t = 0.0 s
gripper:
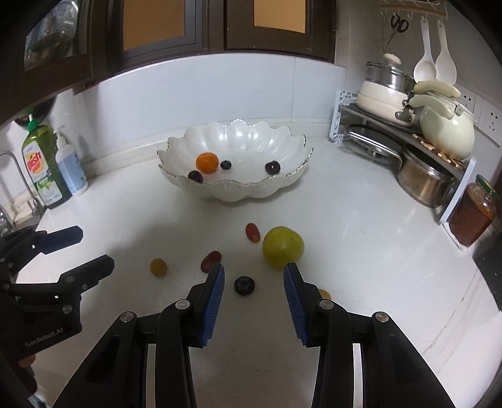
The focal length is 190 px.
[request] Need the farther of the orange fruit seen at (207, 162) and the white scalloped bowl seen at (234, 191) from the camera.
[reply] orange fruit
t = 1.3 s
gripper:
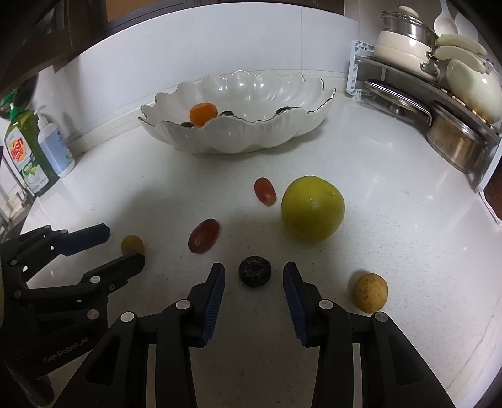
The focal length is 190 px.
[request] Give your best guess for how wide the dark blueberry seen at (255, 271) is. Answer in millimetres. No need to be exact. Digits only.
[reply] 22
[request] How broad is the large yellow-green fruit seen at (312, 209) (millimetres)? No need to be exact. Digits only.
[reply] 46
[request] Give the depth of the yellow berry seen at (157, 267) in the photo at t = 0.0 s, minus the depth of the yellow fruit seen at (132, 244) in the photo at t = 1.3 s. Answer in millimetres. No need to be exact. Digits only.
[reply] 67
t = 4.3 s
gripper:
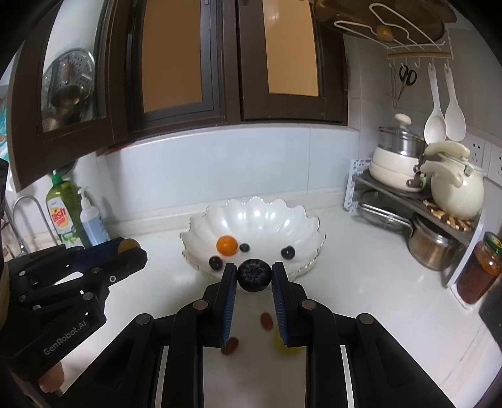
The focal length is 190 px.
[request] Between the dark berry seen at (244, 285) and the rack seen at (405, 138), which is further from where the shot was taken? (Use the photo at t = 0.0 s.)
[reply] rack
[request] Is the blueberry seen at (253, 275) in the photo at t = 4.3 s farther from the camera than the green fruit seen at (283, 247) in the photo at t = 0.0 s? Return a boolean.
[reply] false
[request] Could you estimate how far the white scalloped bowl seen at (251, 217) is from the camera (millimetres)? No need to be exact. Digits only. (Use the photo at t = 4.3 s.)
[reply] 489
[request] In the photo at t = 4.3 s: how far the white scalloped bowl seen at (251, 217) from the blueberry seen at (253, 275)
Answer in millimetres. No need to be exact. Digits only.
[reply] 376
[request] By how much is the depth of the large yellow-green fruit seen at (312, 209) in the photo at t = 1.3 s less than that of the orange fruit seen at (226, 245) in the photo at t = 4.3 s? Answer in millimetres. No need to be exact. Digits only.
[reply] 267
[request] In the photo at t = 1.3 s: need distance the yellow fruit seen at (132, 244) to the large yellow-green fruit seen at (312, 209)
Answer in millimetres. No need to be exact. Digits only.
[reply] 145
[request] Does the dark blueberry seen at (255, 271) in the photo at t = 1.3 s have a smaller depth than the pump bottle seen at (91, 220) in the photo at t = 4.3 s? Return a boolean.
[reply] true
